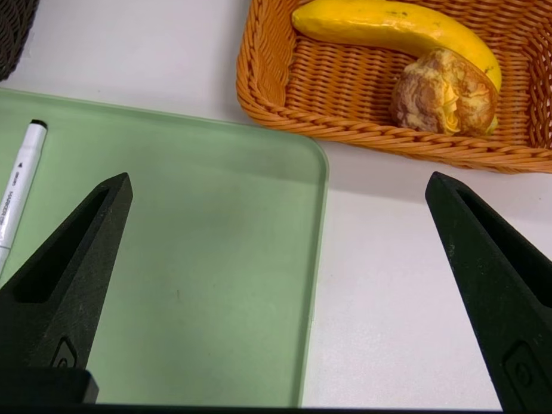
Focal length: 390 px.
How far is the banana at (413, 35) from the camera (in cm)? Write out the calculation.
Physical size: about 17.1 cm
Opposite edges: (304, 5), (495, 58)
Size in pixels = sqrt((495 - 304)^2 + (58 - 5)^2) = 198 px
Depth = focal length * physical size / size in pixels = 390 * 17.1 / 198 = 33.7 cm
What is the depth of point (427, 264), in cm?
33.0
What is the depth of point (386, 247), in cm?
33.4
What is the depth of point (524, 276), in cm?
8.4
